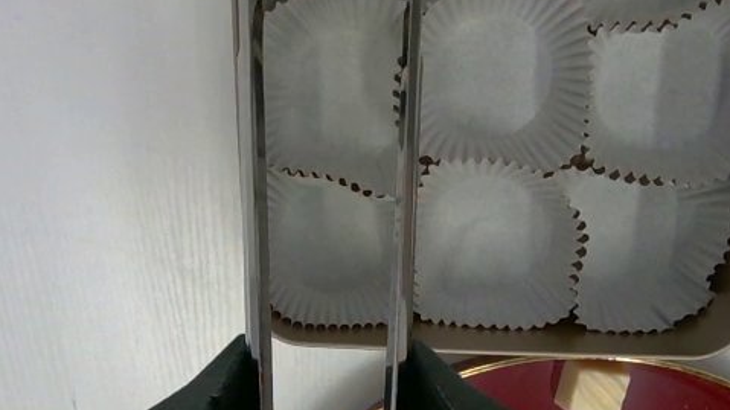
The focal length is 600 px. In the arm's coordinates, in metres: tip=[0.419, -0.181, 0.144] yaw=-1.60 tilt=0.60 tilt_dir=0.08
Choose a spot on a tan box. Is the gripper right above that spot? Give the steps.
Tan box: at (710, 333)
Spot straight below the gripper: (350, 242)
Offset right in the image ~ 0.139 m
Offset up in the image ~ -0.023 m
Image right, in the arm's axes = (cos(yaw), sin(yaw)) = (cos(-1.60), sin(-1.60)) = (-0.029, -1.000)
Image up, in the arm's axes = (-sin(yaw), cos(yaw)) = (1.000, -0.029)
Move = offset right * image right + offset up * image up = 0.139 * (-0.029, -1.000) + (-0.023) * (1.000, -0.029) = (-0.027, -0.138) m
Goal = tip + move = (0.419, -0.181) + (-0.027, -0.138) = (0.392, -0.319) m
Distance to move = sqrt((-0.027)**2 + (-0.138)**2) = 0.141 m
Lined up (within 0.02 m)? 0.141 >= 0.02, so no
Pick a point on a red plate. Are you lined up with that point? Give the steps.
Red plate: at (680, 409)
Spot straight below the gripper: (350, 242)
Offset right in the image ~ 0.157 m
Offset up in the image ~ -0.078 m
Image right, in the arm's axes = (cos(yaw), sin(yaw)) = (cos(-1.60), sin(-1.60)) = (-0.029, -1.000)
Image up, in the arm's axes = (-sin(yaw), cos(yaw)) = (1.000, -0.029)
Move = offset right * image right + offset up * image up = 0.157 * (-0.029, -1.000) + (-0.078) * (1.000, -0.029) = (-0.083, -0.155) m
Goal = tip + move = (0.419, -0.181) + (-0.083, -0.155) = (0.336, -0.336) m
Distance to move = sqrt((-0.083)**2 + (-0.155)**2) = 0.176 m
Lined up (within 0.02 m)? 0.176 >= 0.02, so no
